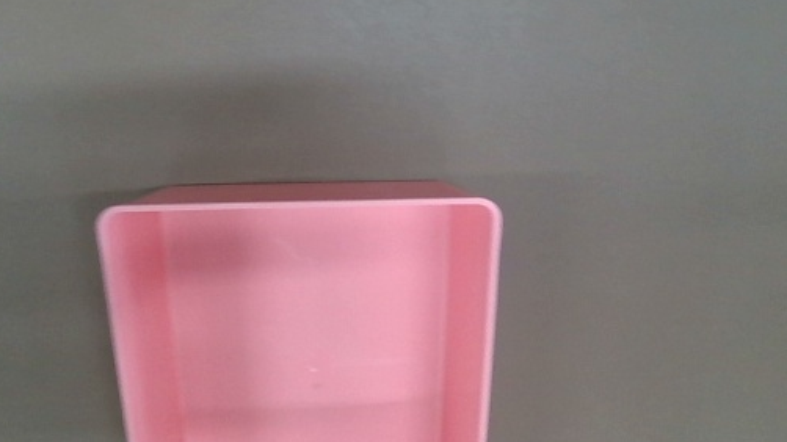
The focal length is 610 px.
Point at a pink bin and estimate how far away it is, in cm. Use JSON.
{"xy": [303, 325], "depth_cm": 49.1}
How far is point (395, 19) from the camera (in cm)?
42.6
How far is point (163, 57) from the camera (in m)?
0.425
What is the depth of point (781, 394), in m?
0.540
